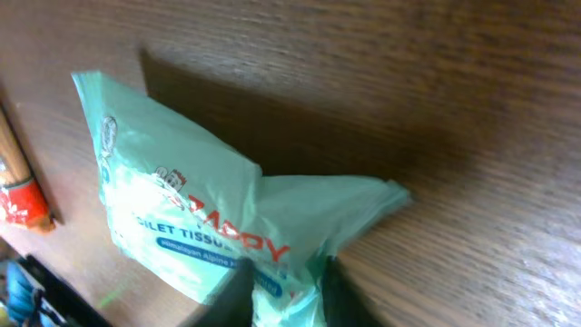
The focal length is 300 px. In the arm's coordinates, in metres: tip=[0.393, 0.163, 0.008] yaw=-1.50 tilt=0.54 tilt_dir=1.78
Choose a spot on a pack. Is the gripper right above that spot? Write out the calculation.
Pack: pixel (286, 291)
Spot straight below the gripper: (287, 270)
Gap right in the picture ≈ 0.005 m
Gap up in the picture ≈ 0.003 m
Picture right, in the arm's axes = (cos(yaw), sin(yaw)) = (cos(-1.50), sin(-1.50)) = (0.071, -0.997)
Picture up, in the arm's axes = (-sin(yaw), cos(yaw)) = (0.997, 0.071)
Move = gap right · picture right + gap up · picture up = 0.005 · (0.071, -0.997) + 0.003 · (0.997, 0.071) = (0.003, -0.005) m
New position = tip + move = (0.393, 0.163) + (0.003, -0.005) = (0.396, 0.158) m
Length of the move = √(0.003² + (-0.005)²) = 0.006 m
Lined up (within 0.02 m)? 0.006 < 0.02, so yes
